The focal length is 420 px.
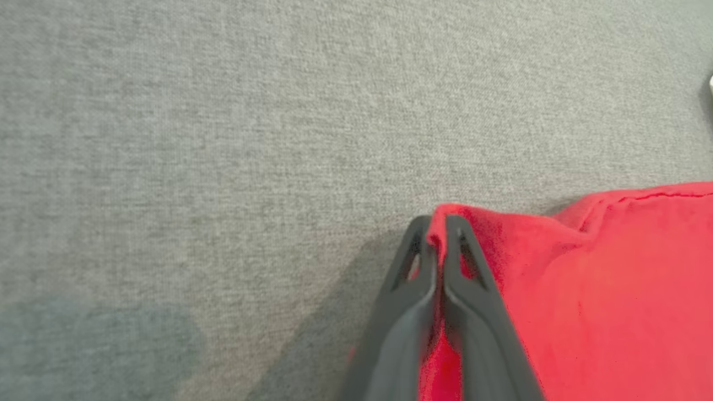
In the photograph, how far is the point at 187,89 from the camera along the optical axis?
0.114m

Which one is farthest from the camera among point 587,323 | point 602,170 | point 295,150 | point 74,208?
point 602,170

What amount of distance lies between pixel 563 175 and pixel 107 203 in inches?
5.95

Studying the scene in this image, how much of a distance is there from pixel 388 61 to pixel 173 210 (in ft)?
0.267

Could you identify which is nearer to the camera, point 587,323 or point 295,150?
point 295,150

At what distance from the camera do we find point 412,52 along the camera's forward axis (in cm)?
14.6

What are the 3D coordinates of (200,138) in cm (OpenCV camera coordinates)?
(-3.9, -1.6, 11.2)

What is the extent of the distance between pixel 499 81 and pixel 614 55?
3.82 inches

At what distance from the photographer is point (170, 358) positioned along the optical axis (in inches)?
3.85

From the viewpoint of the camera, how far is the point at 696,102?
0.229 meters

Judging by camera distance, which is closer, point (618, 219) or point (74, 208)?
point (74, 208)

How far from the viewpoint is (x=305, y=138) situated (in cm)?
12.2

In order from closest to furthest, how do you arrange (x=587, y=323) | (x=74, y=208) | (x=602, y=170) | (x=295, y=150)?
(x=74, y=208) < (x=295, y=150) < (x=587, y=323) < (x=602, y=170)

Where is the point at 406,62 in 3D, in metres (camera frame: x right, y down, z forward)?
(0.018, -0.048, 0.143)

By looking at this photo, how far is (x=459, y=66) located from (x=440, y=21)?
0.77 inches

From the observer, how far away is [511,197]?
14.5 centimetres

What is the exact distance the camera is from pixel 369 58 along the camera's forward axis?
13.8 centimetres

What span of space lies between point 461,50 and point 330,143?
7.0 centimetres

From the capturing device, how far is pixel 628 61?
206mm

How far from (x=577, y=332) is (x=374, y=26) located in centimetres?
13.2

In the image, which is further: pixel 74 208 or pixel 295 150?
pixel 295 150

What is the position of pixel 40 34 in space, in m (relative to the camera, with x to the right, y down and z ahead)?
(-0.073, -0.039, 0.106)

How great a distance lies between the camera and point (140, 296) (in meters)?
0.099
